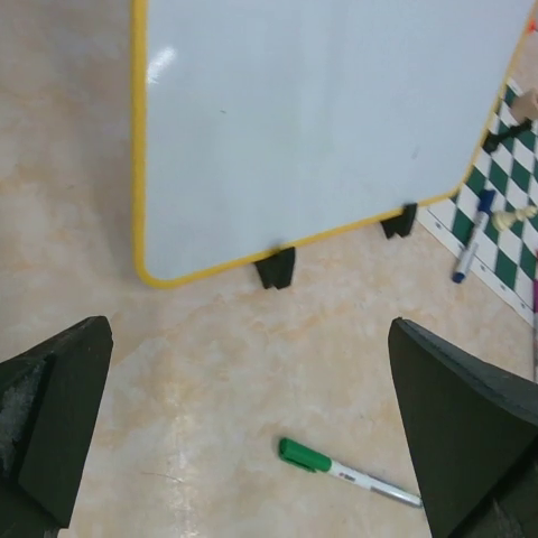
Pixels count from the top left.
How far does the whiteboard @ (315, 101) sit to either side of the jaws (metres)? right 0.041 metres
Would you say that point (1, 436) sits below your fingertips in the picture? yes
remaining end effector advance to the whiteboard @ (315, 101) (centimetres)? about 18.1 centimetres
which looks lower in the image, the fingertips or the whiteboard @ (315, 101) the fingertips
